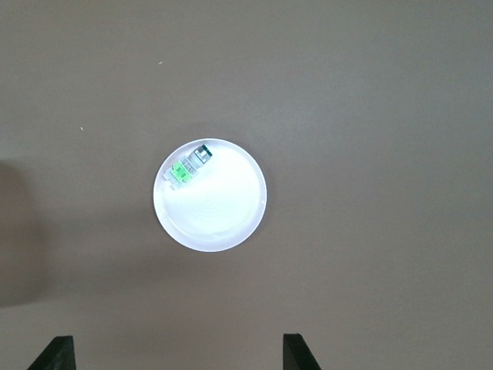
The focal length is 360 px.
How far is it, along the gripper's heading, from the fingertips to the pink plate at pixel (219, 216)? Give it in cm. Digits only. 43
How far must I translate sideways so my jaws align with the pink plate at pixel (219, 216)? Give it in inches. 2 right
